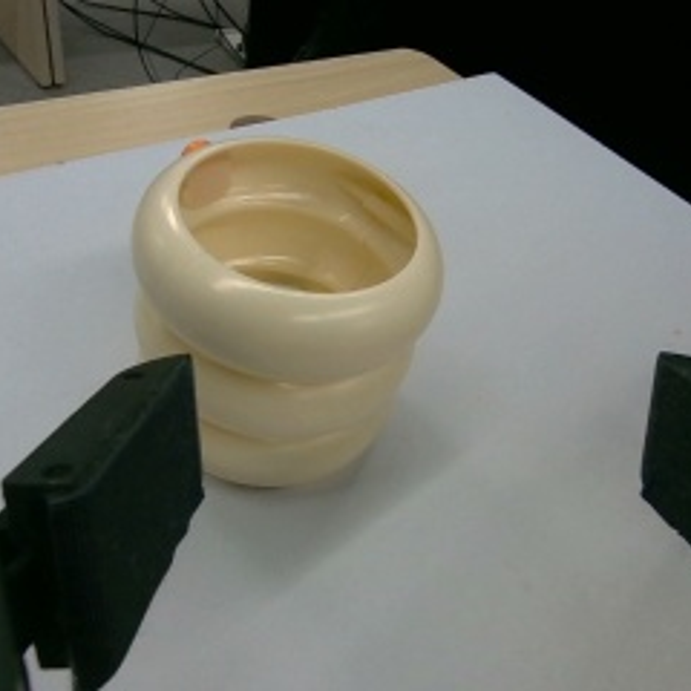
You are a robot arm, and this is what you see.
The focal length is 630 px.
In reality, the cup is 3.9 inches wide.
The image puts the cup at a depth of 7.0 inches.
